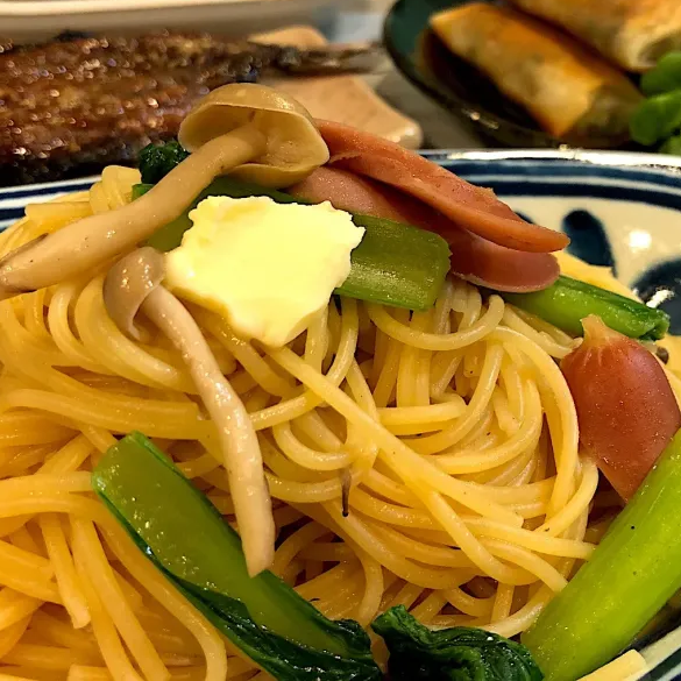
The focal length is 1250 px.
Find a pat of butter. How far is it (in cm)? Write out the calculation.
Position in the image: (263, 263)
Edges: (168, 270), (349, 259)
Span in the image = √((349 - 168)² + (270 - 259)²) = 181 px
Physical span ≈ 3.2 cm
Distance from the camera = focal length · physical span / span in the image = 1250 · 3.2 / 181 = 22.1 cm
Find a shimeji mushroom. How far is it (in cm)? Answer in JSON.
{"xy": [217, 150], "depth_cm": 23.1}
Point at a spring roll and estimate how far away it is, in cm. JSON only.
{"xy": [616, 9], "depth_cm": 40.1}
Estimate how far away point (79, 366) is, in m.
0.227
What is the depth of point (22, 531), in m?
0.226
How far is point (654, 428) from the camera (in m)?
0.235
